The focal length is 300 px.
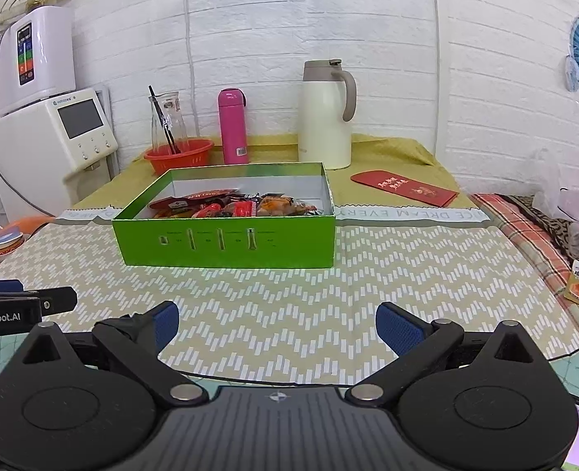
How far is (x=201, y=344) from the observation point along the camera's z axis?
26.9cm

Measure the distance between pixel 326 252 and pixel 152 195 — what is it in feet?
0.979

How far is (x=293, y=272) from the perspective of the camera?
0.366m

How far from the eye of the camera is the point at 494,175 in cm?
78.7

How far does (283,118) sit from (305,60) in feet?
0.557

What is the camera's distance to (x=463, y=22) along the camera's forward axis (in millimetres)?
589

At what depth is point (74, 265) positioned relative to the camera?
0.380m

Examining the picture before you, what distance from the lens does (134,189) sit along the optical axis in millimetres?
659

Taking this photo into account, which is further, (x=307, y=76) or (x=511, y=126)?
(x=511, y=126)

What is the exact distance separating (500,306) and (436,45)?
703mm

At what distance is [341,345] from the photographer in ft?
0.870

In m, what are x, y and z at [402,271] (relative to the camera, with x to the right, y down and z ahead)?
(0.137, 0.044, 0.354)

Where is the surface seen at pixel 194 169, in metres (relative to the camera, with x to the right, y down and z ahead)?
(-0.170, -0.118, 0.528)

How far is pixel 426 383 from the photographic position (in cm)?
5.7

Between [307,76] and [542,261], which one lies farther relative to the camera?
[307,76]

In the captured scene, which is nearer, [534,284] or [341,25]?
[534,284]

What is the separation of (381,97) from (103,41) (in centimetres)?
85.7
